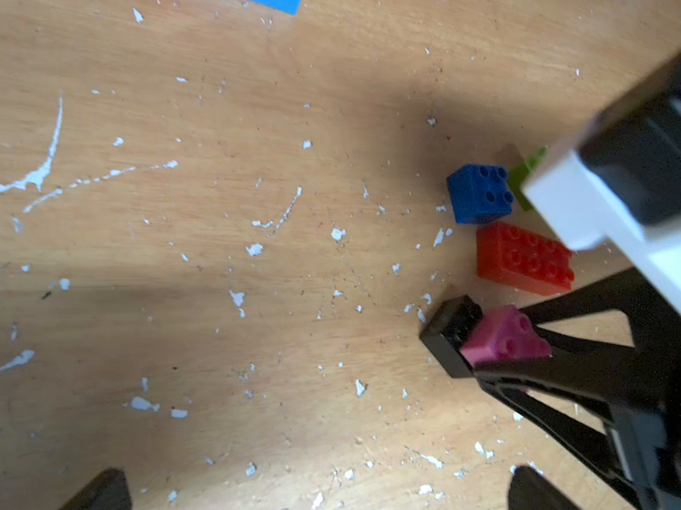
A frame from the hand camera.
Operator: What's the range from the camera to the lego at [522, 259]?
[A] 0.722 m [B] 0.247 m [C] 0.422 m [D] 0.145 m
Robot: [B] 0.247 m
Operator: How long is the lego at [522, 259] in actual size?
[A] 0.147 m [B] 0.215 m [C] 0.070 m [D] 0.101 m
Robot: [C] 0.070 m
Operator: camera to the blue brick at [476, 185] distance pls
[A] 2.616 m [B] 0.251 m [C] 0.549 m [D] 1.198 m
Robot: [B] 0.251 m
